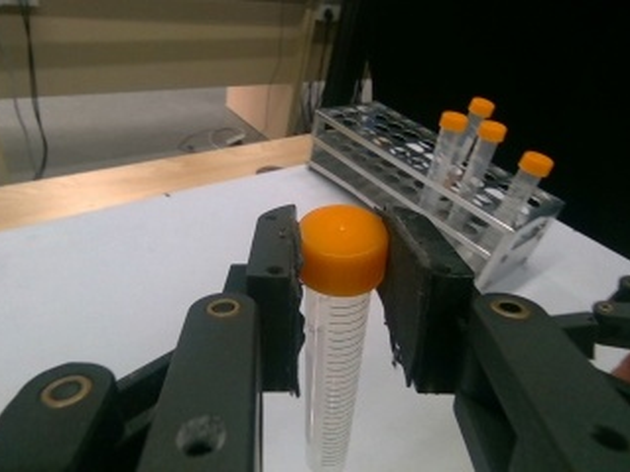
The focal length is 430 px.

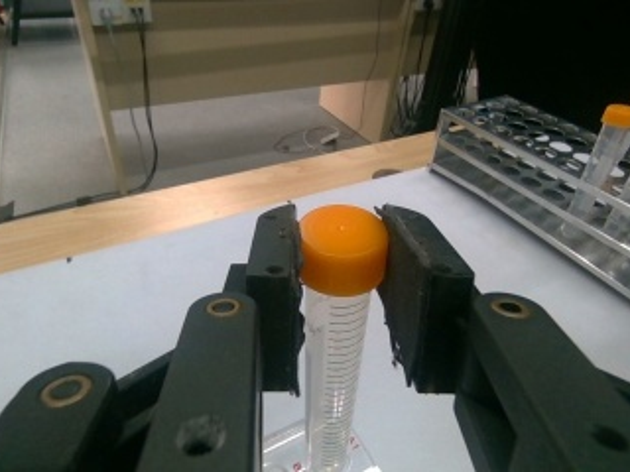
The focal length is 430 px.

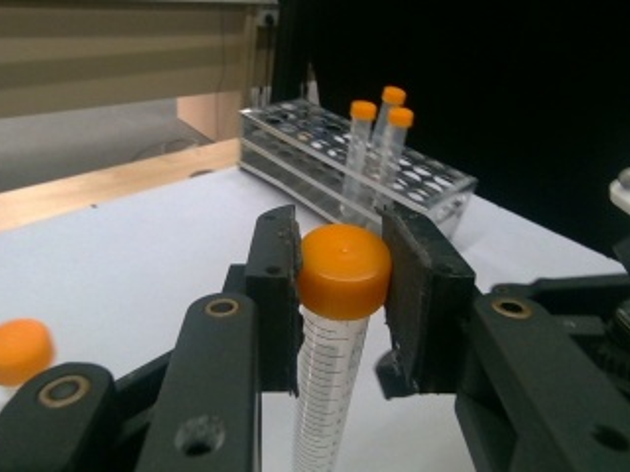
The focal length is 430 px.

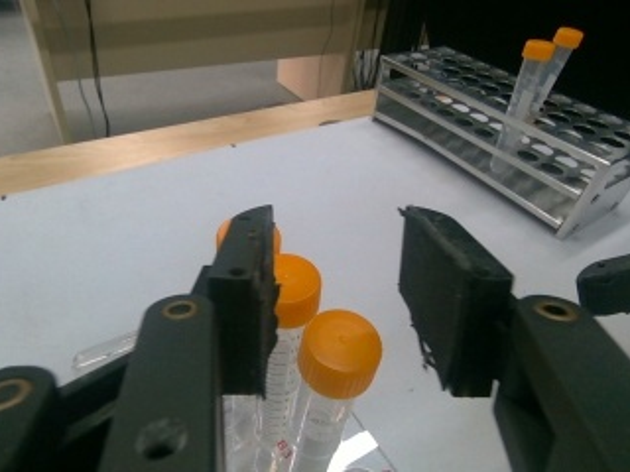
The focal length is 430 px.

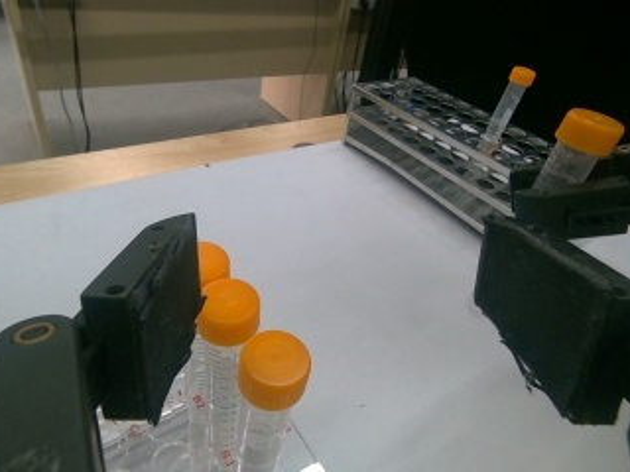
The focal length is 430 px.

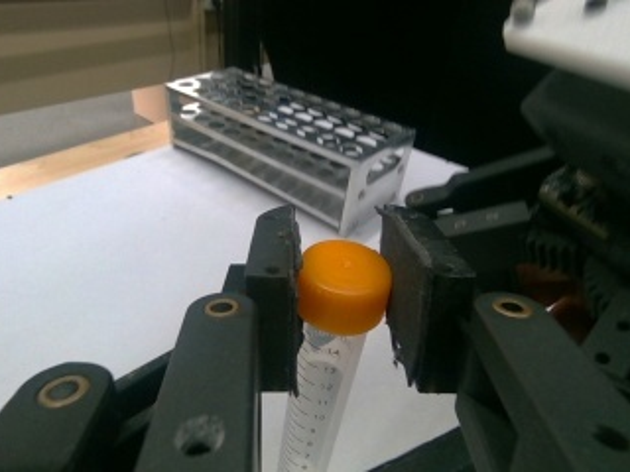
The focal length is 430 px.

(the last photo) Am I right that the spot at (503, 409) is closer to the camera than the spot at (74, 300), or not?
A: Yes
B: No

A

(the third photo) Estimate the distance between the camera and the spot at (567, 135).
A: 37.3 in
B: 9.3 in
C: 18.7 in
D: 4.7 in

A

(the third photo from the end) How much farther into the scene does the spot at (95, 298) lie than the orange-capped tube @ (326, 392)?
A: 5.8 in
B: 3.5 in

A

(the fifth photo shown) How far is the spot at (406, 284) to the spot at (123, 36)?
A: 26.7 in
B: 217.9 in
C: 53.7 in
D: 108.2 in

C

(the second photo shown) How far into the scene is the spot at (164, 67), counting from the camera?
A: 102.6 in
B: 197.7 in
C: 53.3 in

C

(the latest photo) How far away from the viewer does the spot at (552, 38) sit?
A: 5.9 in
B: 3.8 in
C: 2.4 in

B

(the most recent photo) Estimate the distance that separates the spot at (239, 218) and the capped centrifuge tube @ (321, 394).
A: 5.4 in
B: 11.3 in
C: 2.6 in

B

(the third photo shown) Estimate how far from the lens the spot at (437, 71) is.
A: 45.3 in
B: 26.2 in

A

